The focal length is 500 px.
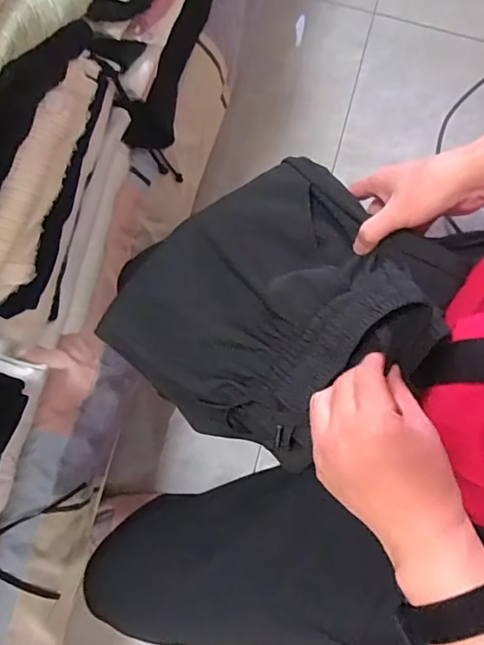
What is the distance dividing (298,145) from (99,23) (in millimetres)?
684

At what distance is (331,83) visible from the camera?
1112 millimetres

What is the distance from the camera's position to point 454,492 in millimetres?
309

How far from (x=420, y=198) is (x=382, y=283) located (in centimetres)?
7.9

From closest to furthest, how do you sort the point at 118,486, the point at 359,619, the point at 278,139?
the point at 359,619 → the point at 118,486 → the point at 278,139

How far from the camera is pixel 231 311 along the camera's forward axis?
42.9 cm

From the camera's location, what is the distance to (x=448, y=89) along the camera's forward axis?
3.592 ft

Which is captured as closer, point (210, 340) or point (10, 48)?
point (10, 48)

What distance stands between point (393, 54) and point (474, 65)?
0.181 metres

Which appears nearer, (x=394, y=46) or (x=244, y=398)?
(x=244, y=398)

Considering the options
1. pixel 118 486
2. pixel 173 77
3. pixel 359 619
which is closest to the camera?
pixel 359 619

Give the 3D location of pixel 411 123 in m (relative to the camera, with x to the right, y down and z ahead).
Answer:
(0.378, -0.444, 1.097)

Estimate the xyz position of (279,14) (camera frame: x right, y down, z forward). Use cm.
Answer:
(8.4, -68.6, 108.6)

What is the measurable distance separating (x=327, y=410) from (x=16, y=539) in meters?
0.400

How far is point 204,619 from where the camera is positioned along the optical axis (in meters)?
0.448

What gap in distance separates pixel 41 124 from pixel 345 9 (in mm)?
1032

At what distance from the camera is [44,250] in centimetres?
45.4

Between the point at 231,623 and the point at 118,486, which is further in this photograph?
the point at 118,486

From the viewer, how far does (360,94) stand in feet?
3.655

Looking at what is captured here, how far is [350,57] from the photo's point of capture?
1.120 m

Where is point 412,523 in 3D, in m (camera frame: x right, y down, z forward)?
(0.102, 0.120, 0.306)

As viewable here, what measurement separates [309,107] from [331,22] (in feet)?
0.707

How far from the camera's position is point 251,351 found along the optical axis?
423 mm
